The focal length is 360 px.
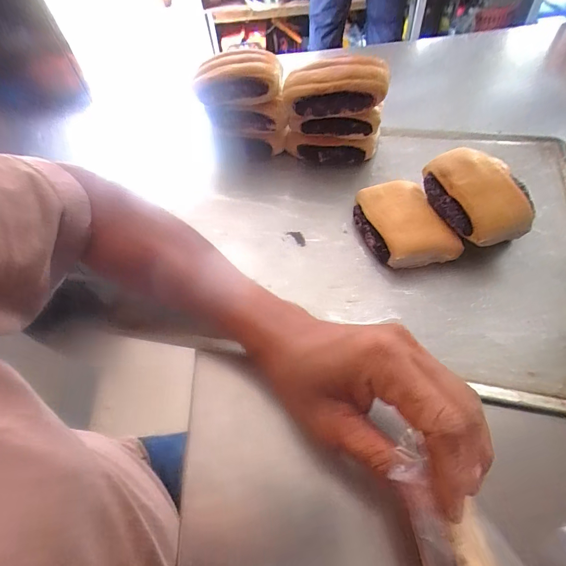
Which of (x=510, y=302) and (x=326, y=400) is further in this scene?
(x=510, y=302)

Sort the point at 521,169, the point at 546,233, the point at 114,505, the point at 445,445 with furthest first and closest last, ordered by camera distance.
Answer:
the point at 521,169, the point at 546,233, the point at 114,505, the point at 445,445

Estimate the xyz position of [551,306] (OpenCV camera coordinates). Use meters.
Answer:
(0.249, 0.022, 0.331)

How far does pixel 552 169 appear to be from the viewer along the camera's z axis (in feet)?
1.415

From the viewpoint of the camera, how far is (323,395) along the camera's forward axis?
19.7cm

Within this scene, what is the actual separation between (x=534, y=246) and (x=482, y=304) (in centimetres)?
9.9

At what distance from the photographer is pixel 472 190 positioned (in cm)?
33.5

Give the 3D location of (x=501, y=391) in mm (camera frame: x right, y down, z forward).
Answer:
(177, 88, 290)

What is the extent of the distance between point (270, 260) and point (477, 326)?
21.2cm

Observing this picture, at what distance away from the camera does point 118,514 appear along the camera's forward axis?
23.8 cm

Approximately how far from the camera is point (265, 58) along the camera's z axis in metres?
0.457

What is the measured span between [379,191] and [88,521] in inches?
14.76

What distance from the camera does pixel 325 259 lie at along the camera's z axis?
0.387 meters

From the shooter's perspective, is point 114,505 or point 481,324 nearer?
point 114,505

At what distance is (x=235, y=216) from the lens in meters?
0.429

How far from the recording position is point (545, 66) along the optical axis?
30.77 inches

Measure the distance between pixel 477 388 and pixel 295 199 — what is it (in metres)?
0.283

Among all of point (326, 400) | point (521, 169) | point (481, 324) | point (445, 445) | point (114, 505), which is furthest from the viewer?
point (521, 169)

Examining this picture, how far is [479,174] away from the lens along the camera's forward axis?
33.9cm

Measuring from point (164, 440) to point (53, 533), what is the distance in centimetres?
31.8

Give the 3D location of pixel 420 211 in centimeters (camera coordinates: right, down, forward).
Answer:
(14.1, -7.3, 36.3)

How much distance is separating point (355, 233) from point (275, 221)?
0.093 m

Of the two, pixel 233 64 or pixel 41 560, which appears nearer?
pixel 41 560
